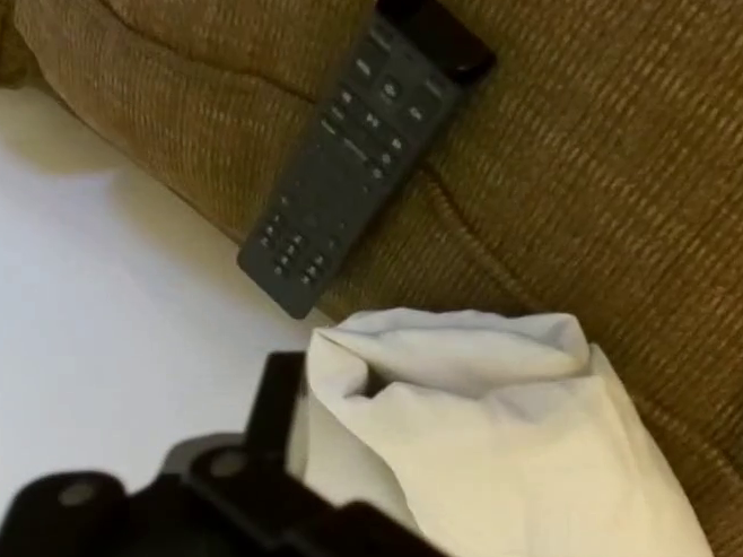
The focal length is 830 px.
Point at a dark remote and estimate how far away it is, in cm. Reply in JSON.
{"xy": [358, 158], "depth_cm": 32.5}
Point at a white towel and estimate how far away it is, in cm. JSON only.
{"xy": [523, 462], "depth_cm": 26.9}
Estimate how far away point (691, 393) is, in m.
0.295
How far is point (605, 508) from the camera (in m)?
0.267
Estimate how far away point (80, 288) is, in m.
0.513
